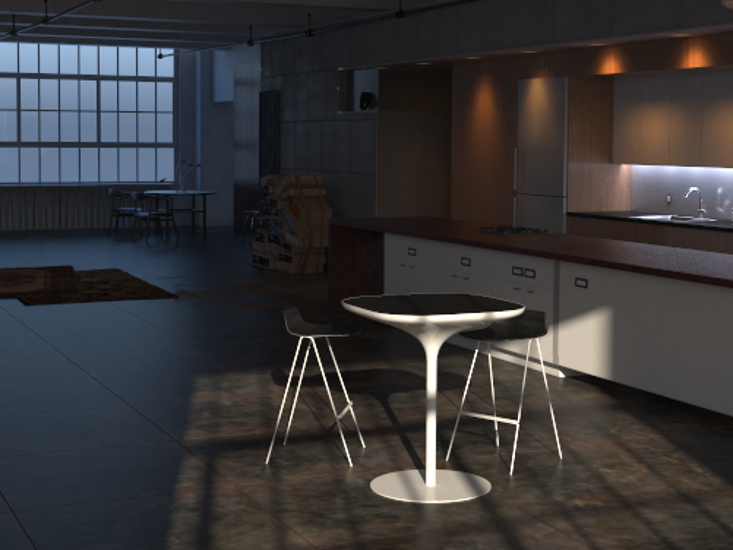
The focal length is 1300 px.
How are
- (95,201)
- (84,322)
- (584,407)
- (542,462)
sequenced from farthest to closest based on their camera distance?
(95,201) → (84,322) → (584,407) → (542,462)

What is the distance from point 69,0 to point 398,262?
8.10 meters

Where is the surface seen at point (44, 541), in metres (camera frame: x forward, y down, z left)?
(5.82, 1.17, 1.41)

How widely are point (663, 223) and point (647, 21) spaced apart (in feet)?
6.20

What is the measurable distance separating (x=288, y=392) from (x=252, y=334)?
2.77 metres

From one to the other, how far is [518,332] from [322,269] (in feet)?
33.4

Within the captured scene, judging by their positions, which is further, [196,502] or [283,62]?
[283,62]

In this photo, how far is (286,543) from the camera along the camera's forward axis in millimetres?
5785

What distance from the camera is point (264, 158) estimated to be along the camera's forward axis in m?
20.1

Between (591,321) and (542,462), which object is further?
(591,321)

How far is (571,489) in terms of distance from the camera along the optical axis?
6649 millimetres

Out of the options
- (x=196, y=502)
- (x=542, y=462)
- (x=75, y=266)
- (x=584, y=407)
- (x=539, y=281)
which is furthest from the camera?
(x=75, y=266)

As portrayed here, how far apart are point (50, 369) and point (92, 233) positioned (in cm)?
1443

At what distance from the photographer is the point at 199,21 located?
18.7 m

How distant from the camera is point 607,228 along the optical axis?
12.6 m

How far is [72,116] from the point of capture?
83.5 feet

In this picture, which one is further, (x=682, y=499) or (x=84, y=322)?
(x=84, y=322)

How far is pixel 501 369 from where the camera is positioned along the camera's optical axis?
10091 mm

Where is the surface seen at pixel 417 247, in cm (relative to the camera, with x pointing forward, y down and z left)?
(1175, -25, -47)

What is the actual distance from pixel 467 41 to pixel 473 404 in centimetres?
634

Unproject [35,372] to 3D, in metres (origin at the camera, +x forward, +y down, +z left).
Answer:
(9.95, 0.73, 2.50)

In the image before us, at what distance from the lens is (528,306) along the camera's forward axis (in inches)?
394

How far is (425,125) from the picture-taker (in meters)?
16.6
